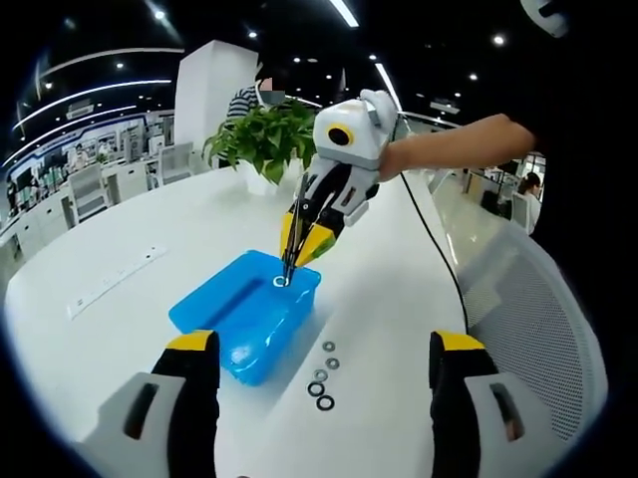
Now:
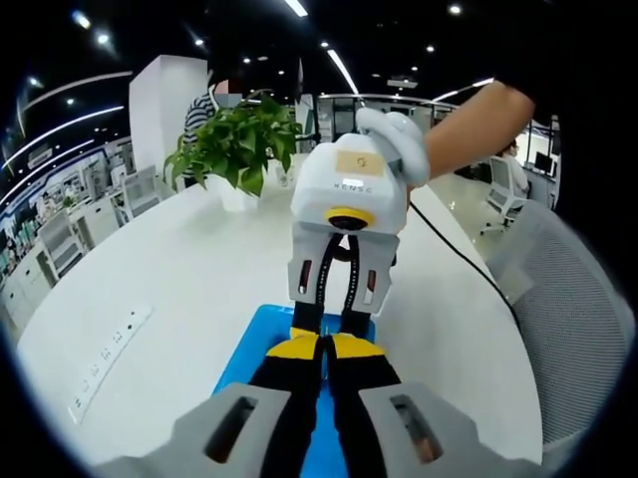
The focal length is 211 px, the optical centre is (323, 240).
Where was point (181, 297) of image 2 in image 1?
[196, 245]
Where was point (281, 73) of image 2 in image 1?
[329, 77]
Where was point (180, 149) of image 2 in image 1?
[220, 133]
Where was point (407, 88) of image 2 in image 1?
[449, 113]
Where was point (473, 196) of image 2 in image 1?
[492, 230]
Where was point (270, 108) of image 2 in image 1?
[300, 113]
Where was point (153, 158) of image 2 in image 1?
[192, 136]
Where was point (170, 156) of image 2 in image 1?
[211, 138]
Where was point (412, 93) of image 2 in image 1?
[453, 118]
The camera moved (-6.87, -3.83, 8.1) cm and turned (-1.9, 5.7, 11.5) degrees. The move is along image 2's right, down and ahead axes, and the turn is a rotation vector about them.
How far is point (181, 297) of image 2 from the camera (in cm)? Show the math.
Match in image 1: (196, 245)
Lens distortion: too large to triangulate
Estimated depth ≈ 28.5 cm
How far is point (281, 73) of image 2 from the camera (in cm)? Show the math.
Match in image 1: (329, 77)
Lens distortion: too large to triangulate
Estimated depth ≈ 357.2 cm
